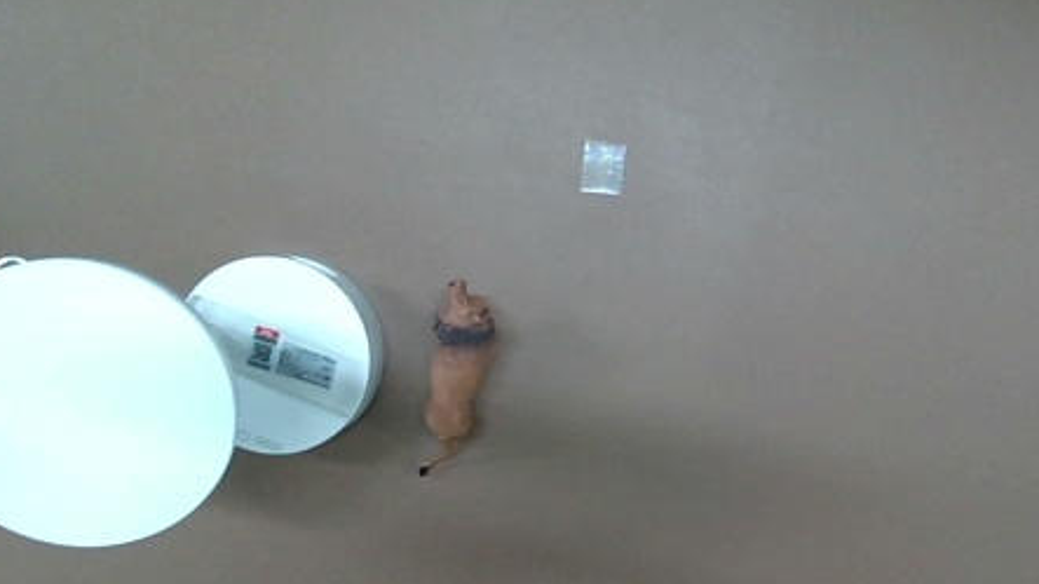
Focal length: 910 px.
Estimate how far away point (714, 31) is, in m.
0.528
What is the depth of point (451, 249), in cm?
55.3
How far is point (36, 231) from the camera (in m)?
0.555
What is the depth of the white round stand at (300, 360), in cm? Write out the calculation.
True size ~ 11.3 cm
Opposite edges: (265, 256), (327, 440)
Size in pixels = sqrt((327 - 265)**2 + (440 - 256)**2) = 194 px
Depth = focal length * true size / size in pixels = 910 * 11.3 / 194 = 53.0 cm
